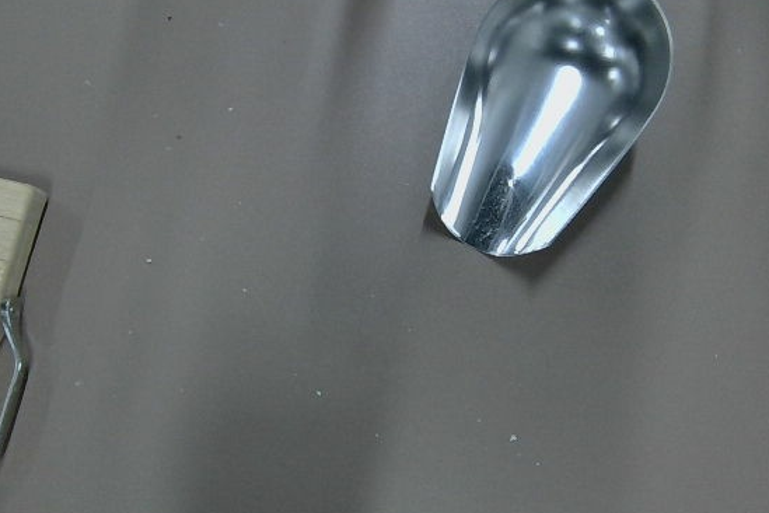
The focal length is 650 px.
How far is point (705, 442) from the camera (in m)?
0.329
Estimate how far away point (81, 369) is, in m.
0.348
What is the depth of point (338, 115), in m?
0.364
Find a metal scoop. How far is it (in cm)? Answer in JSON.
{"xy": [563, 80], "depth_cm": 33.0}
